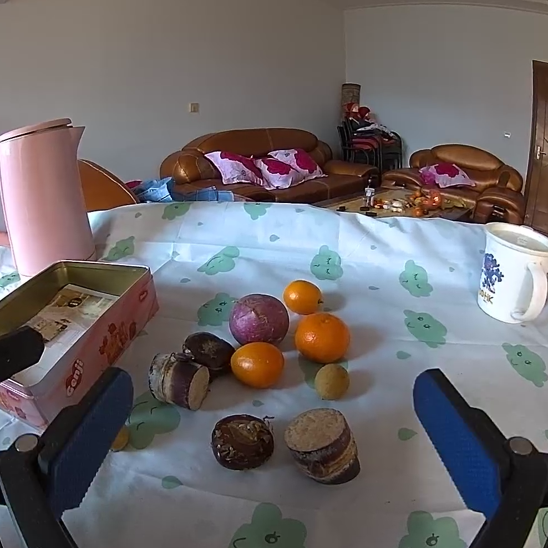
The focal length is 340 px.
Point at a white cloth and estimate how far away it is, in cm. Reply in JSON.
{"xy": [395, 381], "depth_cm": 25.7}
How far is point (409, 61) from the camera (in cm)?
351.0
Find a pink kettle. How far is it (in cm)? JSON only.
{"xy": [38, 196], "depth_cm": 38.1}
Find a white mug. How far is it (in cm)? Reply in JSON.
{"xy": [515, 279], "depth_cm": 30.1}
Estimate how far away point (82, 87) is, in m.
1.991
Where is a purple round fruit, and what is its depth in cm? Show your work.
Location: (258, 319)
Edge pixels: (228, 320), (289, 318)
Size in pixels = sqrt((289 - 228)^2 + (320 - 318)^2) = 61 px
Actual size: about 5.2 cm
Depth = focal length * actual size / size in pixels = 340 * 5.2 / 61 = 29.0 cm
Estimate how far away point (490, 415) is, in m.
0.210
